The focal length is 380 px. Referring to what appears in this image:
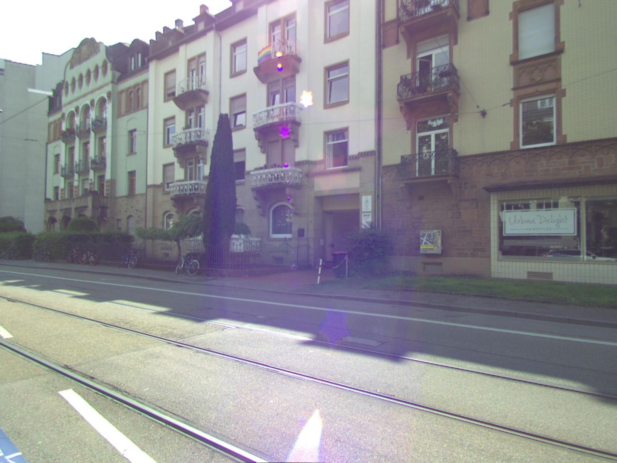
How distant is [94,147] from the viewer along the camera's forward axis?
113 feet

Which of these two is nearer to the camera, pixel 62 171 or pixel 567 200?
pixel 567 200

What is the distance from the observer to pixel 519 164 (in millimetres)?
15722

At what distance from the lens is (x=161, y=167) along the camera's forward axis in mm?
29473

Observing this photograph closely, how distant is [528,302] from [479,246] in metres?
6.36

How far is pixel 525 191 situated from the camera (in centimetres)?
1557

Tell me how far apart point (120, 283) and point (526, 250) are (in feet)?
58.3

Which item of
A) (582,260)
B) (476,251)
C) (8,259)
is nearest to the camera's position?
(582,260)

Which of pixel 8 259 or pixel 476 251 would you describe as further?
pixel 8 259

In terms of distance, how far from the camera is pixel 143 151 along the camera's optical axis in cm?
3069

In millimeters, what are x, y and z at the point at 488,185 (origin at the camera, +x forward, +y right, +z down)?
(16293, 7391, -1851)

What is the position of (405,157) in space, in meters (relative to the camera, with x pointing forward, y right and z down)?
(18.29, 4.54, -3.35)

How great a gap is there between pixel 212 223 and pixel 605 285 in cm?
1457

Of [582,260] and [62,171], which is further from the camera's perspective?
[62,171]

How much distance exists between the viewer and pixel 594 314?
8991mm

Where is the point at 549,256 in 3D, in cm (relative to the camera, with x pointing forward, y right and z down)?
(1780, 1072, 107)

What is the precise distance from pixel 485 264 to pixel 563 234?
2891 millimetres

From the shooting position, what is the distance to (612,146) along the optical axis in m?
14.1

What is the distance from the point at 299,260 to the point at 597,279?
1275cm

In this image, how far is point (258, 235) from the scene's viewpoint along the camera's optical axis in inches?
904

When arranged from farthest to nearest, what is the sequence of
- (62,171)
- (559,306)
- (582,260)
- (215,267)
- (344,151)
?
(62,171) → (344,151) → (215,267) → (582,260) → (559,306)

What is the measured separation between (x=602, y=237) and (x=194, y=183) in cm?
2194

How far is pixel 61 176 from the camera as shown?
1478 inches
